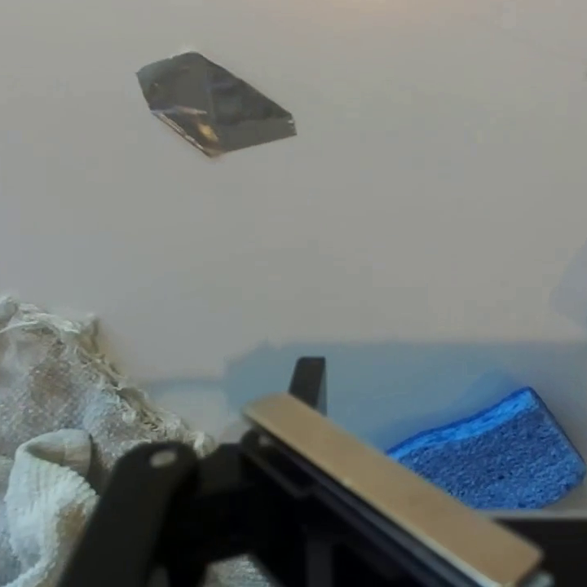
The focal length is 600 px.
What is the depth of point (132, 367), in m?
0.327
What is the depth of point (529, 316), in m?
0.316
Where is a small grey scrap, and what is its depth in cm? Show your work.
Location: (214, 106)
Opposite edges: (149, 64), (262, 143)
Apparent span = √((262 − 149)² + (143 − 64)²) = 138 px
Physical span ≈ 6.3 cm
Depth = focal length × physical span / apparent span = 600 × 6.3 / 138 = 27.4 cm
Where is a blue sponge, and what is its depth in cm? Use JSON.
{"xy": [503, 456], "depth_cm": 32.4}
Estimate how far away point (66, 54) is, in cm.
28.1
